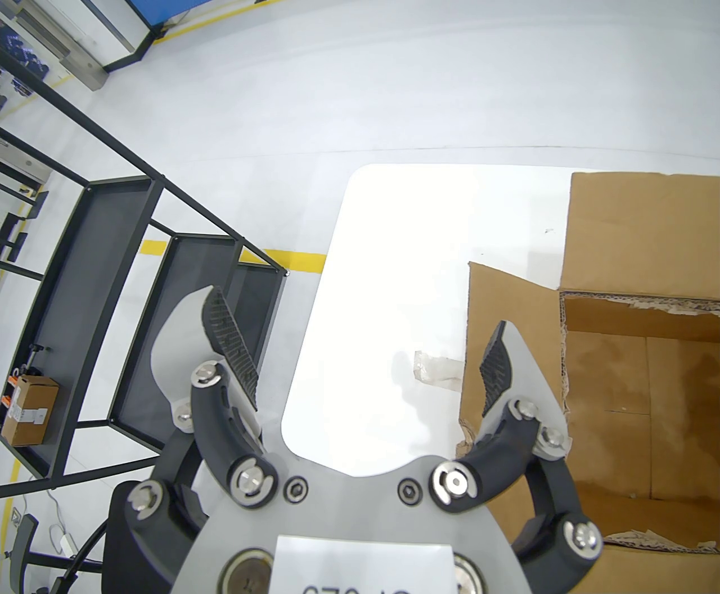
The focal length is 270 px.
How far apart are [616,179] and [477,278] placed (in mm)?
180

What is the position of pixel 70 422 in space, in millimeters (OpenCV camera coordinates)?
(-624, 269, 554)

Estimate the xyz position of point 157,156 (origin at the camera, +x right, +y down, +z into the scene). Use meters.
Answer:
(-1.372, -1.038, 1.846)

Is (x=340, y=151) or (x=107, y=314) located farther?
(x=340, y=151)

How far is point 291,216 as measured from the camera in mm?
1367

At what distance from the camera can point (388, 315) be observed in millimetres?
478

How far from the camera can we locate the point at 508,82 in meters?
1.250

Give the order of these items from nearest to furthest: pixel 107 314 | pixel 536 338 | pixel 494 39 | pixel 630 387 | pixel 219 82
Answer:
pixel 536 338 < pixel 630 387 < pixel 107 314 < pixel 494 39 < pixel 219 82

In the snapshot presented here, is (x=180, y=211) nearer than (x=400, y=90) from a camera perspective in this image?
No

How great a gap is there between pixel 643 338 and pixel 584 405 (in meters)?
0.135

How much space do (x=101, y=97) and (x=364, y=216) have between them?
368.8cm

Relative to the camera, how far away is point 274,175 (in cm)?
147.9

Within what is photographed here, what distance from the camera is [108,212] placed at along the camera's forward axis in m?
0.728

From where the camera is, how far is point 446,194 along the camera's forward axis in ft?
1.681

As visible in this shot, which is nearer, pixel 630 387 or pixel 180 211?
pixel 630 387

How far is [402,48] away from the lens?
150.7 centimetres

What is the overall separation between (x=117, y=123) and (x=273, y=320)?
2515 millimetres

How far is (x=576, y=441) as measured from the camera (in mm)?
349

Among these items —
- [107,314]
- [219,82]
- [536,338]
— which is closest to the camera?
[536,338]

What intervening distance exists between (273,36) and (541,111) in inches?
77.01

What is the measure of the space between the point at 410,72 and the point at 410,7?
0.658 metres

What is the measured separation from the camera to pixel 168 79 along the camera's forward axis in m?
2.143

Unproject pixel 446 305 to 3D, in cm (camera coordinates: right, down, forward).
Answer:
(16.5, 0.5, 45.7)
